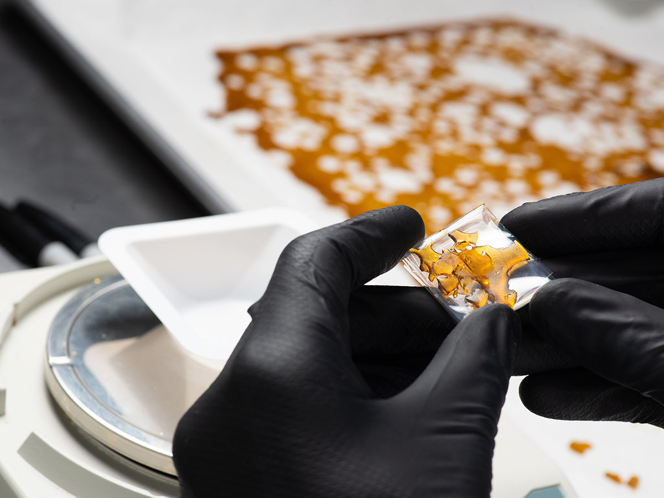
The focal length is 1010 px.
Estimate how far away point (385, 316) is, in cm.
40.7
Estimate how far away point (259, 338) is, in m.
0.351
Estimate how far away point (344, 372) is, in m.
0.350
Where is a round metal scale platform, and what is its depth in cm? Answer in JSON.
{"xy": [123, 372], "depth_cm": 42.4}
